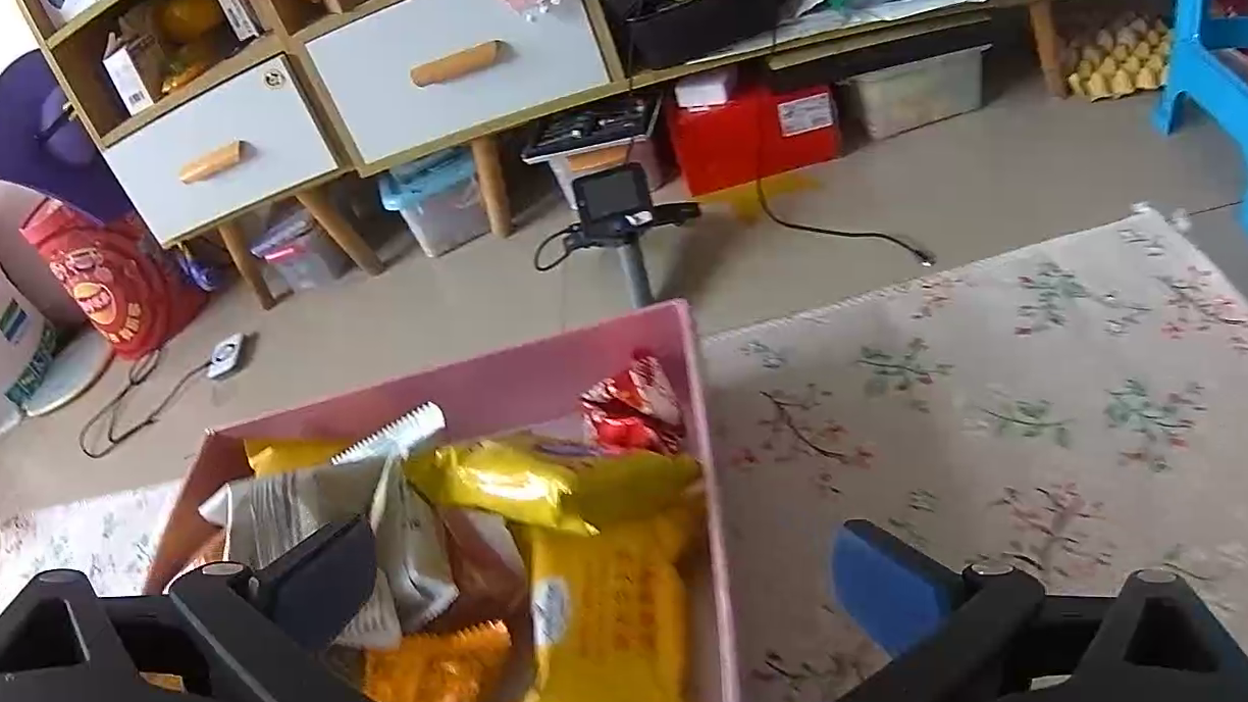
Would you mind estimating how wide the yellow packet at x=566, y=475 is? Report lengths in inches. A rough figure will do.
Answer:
1
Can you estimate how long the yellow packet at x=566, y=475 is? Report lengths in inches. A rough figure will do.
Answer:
4
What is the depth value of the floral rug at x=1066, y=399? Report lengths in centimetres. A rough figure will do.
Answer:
26
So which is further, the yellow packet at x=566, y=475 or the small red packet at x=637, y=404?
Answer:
small red packet
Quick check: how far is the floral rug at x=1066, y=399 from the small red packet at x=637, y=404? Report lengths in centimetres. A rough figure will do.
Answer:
17
